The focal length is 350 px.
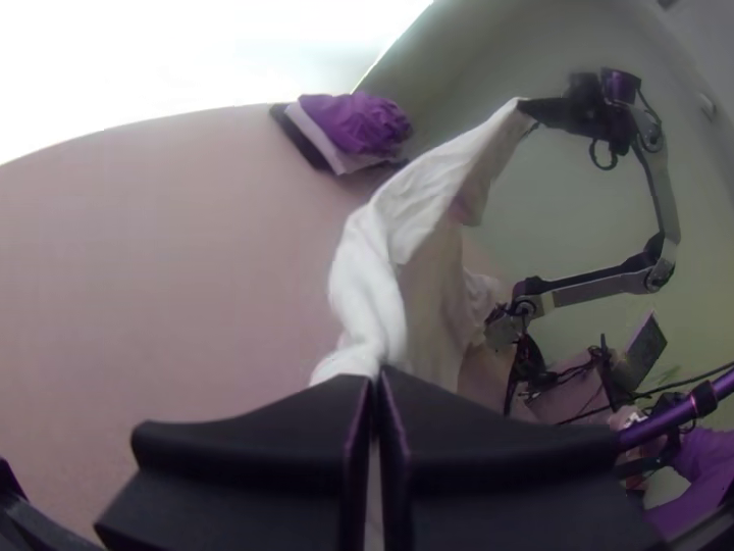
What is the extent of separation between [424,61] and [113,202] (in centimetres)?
144.0

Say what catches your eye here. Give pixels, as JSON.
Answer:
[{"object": "white cloth", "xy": [366, 296]}]

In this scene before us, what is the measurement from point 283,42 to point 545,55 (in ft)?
4.955

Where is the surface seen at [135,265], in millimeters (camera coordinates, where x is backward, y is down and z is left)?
(-316, -11, 246)

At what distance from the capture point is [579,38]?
1294mm

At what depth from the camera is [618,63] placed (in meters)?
1.237

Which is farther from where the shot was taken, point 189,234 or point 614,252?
point 614,252

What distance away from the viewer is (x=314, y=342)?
1.356ft

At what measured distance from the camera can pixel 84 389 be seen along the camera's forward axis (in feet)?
0.720

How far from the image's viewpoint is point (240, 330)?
0.360 meters

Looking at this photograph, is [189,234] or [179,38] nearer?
[189,234]

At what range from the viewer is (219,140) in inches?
20.09

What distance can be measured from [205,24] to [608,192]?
1.904 metres

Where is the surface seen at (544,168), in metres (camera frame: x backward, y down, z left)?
(-1.683, -0.586, -0.966)

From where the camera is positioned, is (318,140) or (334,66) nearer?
(318,140)

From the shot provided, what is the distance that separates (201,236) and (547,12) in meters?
2.044

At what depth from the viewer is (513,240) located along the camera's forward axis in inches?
74.53

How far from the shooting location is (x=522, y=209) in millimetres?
1815
